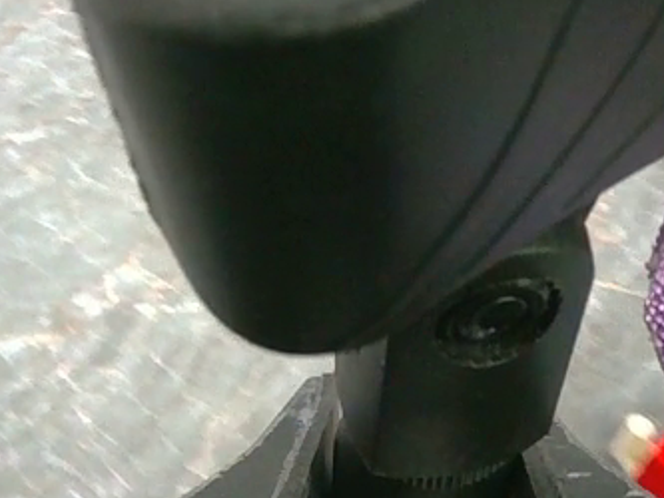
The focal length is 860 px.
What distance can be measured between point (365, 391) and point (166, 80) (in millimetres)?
53

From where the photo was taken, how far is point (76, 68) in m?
0.36

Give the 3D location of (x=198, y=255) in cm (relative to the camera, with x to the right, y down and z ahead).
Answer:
(-0.9, 0.1, 6.0)

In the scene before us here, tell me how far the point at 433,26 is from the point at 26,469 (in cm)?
23.9

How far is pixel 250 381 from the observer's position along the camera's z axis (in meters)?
0.27

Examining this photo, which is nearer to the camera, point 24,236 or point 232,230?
point 232,230

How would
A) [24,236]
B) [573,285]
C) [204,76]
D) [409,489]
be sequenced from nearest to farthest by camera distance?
1. [204,76]
2. [573,285]
3. [409,489]
4. [24,236]

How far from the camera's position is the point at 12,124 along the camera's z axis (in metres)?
0.34

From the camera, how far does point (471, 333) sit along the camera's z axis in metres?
0.08

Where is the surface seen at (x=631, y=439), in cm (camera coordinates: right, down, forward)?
(8.9, 5.6, 24.4)

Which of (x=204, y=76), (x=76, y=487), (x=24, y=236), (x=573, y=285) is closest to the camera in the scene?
(x=204, y=76)

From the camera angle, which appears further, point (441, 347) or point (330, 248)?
point (441, 347)

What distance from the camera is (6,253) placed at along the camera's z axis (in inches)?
11.86

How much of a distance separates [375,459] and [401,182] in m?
0.06

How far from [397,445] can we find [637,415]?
18.0cm

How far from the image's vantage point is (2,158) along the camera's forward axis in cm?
32.9

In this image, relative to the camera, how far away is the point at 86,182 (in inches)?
12.70

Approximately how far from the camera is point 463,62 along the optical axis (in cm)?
4.8

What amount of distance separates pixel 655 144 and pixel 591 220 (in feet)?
0.86

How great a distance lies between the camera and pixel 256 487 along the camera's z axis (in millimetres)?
99

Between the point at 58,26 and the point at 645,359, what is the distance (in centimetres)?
26.9

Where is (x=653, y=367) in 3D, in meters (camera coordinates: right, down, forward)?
(0.107, 0.039, 0.275)

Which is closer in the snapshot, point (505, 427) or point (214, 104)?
point (214, 104)
